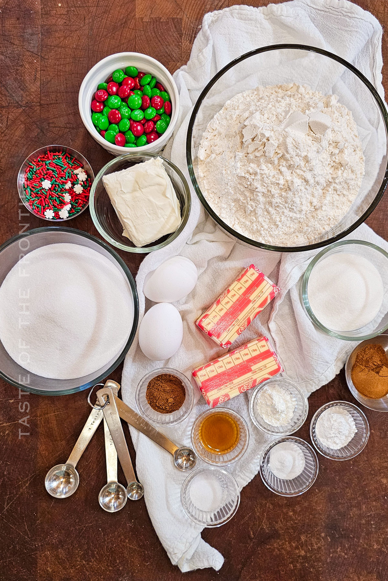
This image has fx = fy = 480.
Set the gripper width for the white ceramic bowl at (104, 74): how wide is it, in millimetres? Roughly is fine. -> About 101 mm.
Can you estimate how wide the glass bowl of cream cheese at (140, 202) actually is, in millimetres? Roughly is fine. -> It measures about 101 mm.
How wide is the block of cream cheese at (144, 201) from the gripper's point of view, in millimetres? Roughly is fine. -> It's about 76 mm across.
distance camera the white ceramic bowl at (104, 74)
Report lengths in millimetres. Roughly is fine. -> Maybe 504 mm.
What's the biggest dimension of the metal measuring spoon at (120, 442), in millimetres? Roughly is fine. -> Around 124 mm long.
